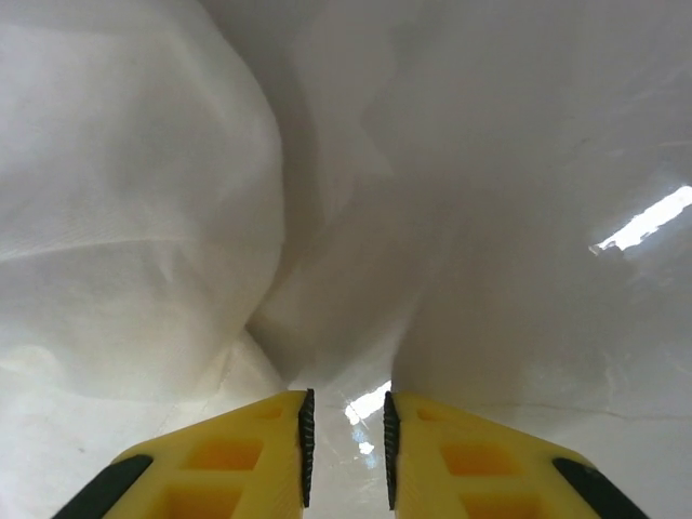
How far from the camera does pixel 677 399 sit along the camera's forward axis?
3.04 inches

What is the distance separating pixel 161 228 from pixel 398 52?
5.7 centimetres

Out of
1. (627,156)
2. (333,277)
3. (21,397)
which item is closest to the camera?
(627,156)

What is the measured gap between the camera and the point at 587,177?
0.066 m

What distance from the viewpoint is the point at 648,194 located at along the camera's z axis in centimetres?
6.4

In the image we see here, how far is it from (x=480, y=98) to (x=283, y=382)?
0.072 m

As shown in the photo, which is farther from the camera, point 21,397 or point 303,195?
point 21,397

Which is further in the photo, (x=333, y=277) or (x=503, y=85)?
(x=333, y=277)

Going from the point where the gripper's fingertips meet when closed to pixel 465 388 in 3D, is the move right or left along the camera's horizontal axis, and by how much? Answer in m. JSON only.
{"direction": "right", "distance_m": 0.024}

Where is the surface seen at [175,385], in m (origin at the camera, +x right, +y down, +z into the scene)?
(-0.043, 0.032, 0.108)

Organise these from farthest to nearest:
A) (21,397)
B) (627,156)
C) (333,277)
(21,397), (333,277), (627,156)

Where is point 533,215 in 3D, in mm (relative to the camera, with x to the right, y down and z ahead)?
(31, -7, 70)

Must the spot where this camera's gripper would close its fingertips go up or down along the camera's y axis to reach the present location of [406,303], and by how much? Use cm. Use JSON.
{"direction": "up", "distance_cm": 2.5}

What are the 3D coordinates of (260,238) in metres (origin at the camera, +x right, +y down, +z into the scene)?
(-0.017, -0.004, 0.085)

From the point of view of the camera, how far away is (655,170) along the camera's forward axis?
6.3cm

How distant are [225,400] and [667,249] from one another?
9.7cm

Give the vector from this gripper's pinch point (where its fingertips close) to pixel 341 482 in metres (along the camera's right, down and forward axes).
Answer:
(-0.002, 0.023, 0.014)

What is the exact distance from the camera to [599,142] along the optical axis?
6.3cm

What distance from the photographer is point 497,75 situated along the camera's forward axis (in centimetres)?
6.3

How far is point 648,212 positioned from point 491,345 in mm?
35

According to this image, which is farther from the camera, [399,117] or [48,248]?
[48,248]

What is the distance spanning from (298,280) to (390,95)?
0.130ft

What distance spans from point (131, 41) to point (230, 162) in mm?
27

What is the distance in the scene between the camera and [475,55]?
6.3cm

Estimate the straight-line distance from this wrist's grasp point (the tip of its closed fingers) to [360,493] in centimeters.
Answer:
2.9

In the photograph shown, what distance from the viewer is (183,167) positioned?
0.082 meters

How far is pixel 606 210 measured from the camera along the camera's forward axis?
67 mm
